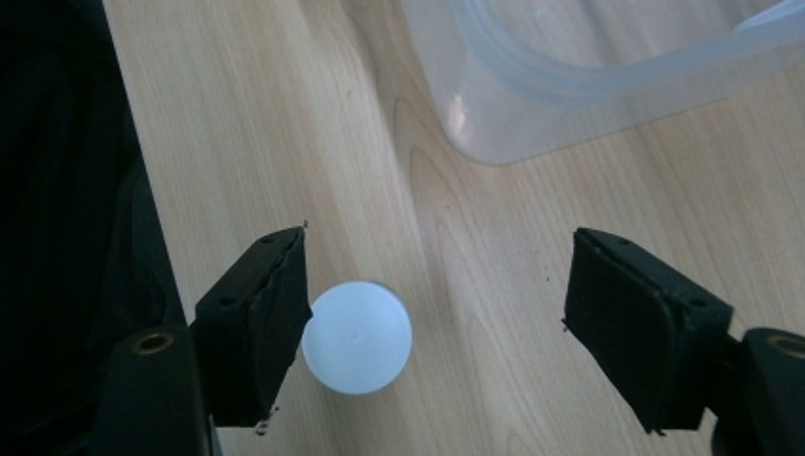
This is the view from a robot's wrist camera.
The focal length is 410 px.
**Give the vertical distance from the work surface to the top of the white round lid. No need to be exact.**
It reaches 5 centimeters.

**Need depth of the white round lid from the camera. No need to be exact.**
Roughly 15 centimeters from the viewpoint.

